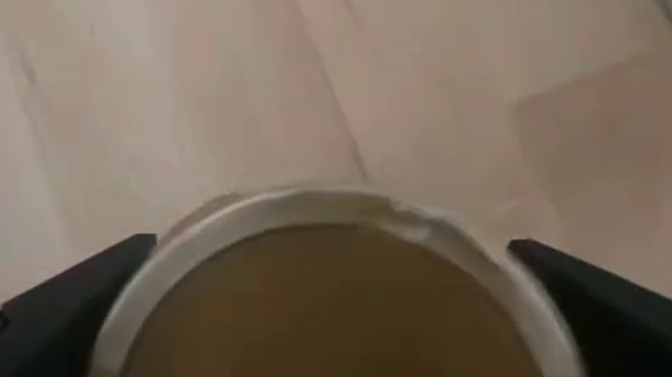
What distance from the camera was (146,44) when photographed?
0.610 ft

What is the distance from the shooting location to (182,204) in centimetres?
18.3

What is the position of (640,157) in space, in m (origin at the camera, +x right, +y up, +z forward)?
(0.089, 0.009, 0.186)

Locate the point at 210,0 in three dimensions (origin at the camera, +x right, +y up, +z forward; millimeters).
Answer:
(-40, 59, 187)

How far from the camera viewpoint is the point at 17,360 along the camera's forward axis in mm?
62

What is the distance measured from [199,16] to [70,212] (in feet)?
0.238

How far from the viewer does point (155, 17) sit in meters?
0.186

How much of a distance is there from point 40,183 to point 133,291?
0.123m

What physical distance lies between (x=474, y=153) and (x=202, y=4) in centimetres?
9.5

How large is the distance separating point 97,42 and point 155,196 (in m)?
0.053

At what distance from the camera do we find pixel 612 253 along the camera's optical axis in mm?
184

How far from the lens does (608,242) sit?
184 millimetres

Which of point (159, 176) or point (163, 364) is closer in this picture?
point (163, 364)

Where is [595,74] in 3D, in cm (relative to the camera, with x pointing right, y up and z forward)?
(7.7, 3.4, 18.7)

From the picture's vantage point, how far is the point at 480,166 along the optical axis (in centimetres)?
18.5

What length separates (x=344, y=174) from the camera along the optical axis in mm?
184

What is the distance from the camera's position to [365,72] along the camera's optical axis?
0.611ft

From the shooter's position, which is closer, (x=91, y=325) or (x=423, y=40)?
(x=91, y=325)

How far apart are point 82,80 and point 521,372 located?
6.13 inches

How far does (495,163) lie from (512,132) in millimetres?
10

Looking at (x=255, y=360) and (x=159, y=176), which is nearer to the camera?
(x=255, y=360)
